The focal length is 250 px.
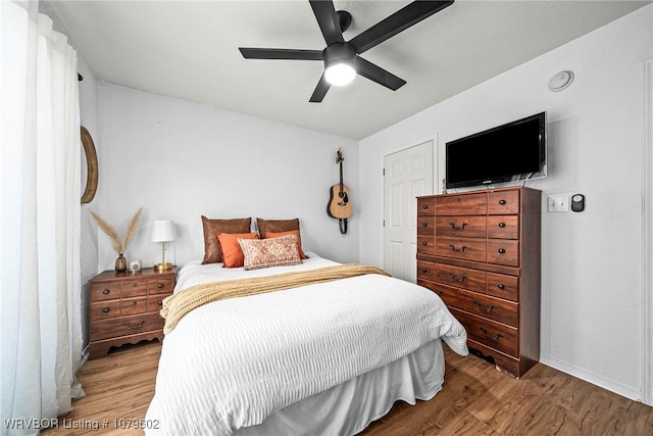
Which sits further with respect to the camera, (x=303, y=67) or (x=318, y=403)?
(x=303, y=67)

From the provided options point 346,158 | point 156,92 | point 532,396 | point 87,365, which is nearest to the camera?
point 532,396

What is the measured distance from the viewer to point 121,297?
2.19 metres

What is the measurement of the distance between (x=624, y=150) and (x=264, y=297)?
252 centimetres

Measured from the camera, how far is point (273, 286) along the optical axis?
5.40ft

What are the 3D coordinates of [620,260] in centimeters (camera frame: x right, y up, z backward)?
(197, -29, -169)

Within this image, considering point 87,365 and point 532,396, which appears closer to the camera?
point 532,396

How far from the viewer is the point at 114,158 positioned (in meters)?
2.54

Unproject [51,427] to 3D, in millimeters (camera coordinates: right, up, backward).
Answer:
(-1499, -1140, -1373)

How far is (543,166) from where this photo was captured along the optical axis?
1896 millimetres

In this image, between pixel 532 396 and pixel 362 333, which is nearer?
pixel 362 333

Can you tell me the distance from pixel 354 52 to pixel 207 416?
1924mm

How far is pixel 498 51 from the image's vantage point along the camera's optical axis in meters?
2.00

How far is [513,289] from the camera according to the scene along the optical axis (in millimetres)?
1830

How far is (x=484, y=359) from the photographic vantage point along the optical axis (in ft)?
6.77

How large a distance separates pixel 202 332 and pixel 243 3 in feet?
6.13

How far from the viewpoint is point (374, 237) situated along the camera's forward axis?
3.84 meters

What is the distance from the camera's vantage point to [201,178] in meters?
2.94

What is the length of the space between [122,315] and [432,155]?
11.4ft

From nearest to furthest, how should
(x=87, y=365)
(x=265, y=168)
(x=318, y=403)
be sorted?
(x=318, y=403), (x=87, y=365), (x=265, y=168)

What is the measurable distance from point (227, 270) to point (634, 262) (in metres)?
3.03

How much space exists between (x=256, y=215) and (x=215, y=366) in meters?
2.44

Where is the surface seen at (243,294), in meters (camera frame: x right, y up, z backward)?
(-0.50, -0.46, -1.50)
